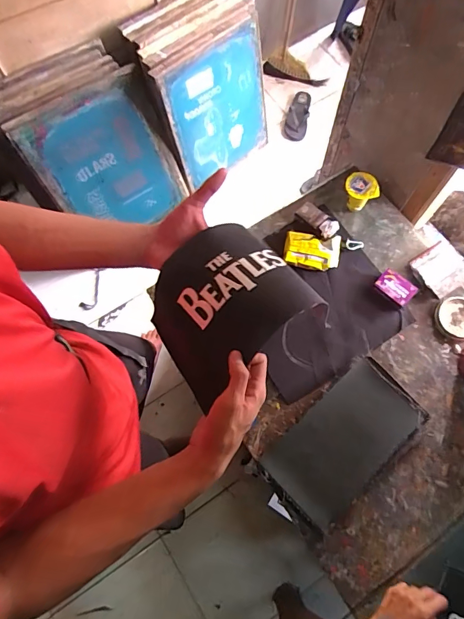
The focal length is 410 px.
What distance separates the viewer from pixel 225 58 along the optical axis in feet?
4.724

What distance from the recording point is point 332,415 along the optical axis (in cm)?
88.1

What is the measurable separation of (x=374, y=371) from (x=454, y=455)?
240mm

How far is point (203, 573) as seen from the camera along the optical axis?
133.8cm

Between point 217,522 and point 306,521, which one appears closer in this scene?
point 306,521

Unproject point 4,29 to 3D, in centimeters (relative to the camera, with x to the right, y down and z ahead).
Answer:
(-71.4, -88.1, 133.1)

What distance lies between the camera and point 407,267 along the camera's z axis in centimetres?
98.0

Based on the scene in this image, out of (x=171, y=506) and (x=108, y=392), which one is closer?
(x=171, y=506)

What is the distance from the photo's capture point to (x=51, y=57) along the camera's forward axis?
140.0 cm

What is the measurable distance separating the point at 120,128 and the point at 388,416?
1284 millimetres

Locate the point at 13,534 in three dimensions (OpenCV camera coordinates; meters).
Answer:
(-0.220, 0.228, 0.421)

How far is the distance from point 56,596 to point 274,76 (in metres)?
2.201

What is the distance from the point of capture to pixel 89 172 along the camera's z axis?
4.866 ft

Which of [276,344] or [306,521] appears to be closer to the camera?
[306,521]

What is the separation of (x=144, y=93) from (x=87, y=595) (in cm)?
165.1

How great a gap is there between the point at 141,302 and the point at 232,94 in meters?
0.872

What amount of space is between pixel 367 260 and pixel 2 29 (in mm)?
1345

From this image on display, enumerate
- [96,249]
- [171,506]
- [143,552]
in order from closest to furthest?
[171,506] < [96,249] < [143,552]

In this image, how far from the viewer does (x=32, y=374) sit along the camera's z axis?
0.384 m

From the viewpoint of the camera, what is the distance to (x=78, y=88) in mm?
1382

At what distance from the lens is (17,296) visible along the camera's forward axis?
404 mm

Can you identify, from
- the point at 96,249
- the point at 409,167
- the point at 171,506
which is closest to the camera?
the point at 171,506

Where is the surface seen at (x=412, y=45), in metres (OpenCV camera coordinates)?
(0.364, -0.531, 0.816)
